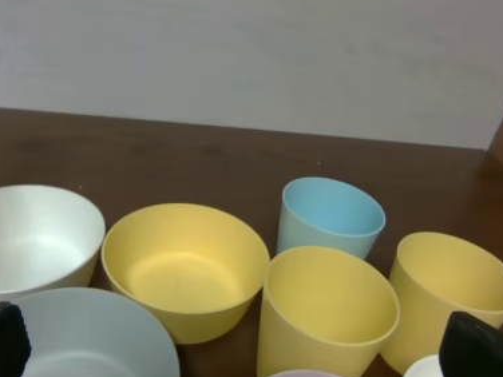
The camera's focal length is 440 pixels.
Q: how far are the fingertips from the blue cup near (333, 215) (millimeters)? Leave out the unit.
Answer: 273
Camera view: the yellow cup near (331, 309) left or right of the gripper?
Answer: right
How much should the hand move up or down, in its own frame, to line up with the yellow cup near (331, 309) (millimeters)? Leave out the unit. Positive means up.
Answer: -120
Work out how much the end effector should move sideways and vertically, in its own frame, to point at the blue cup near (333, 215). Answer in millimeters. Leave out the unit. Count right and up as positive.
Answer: [85, -98]
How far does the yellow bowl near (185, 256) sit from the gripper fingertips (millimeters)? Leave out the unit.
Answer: 275
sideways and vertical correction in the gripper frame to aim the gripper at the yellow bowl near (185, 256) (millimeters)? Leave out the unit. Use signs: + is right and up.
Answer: [-37, -135]
